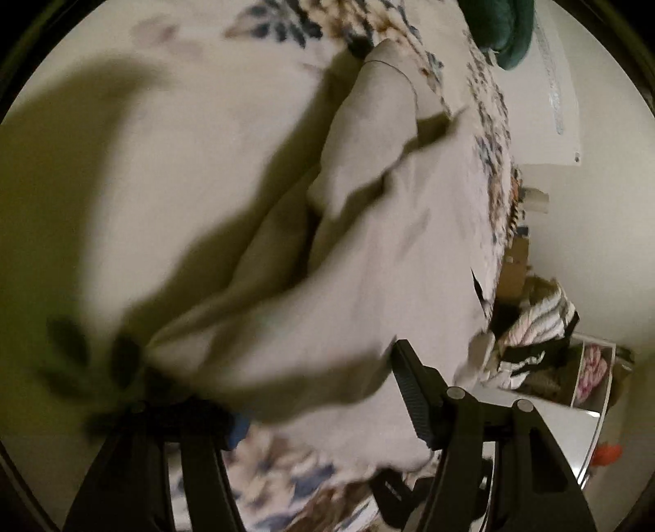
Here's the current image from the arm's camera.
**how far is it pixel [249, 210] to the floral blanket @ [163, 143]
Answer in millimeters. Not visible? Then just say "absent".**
38 mm

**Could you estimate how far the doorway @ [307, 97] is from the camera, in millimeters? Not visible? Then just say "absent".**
absent

